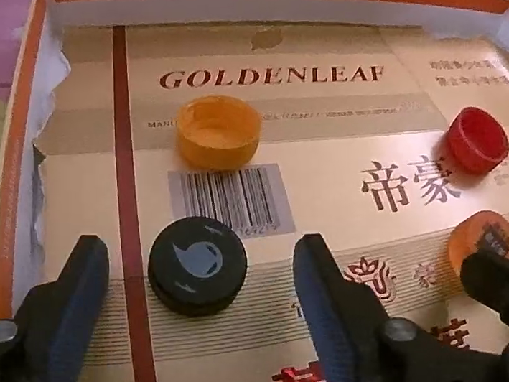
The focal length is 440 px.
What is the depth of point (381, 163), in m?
0.169
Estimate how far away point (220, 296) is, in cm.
12.0
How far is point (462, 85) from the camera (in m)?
0.215
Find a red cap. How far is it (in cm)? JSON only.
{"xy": [478, 142], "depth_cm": 17.6}
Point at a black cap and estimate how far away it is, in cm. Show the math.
Position in the image: (199, 262)
Endpoints: (148, 266), (246, 266)
Size in the image = 246 - 148 = 98 px
True size: about 2.9 cm
Depth = focal length * true size / size in the image = 440 * 2.9 / 98 = 13.0 cm
